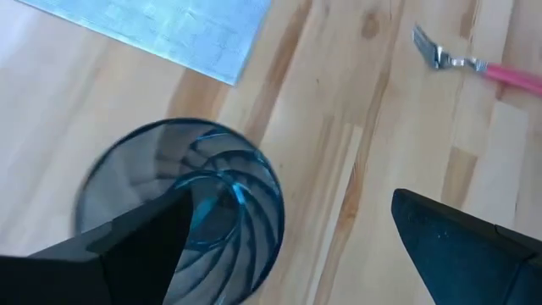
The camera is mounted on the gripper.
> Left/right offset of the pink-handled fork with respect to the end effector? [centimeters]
16.9 centimeters right
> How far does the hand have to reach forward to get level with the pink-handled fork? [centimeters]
21.1 centimeters
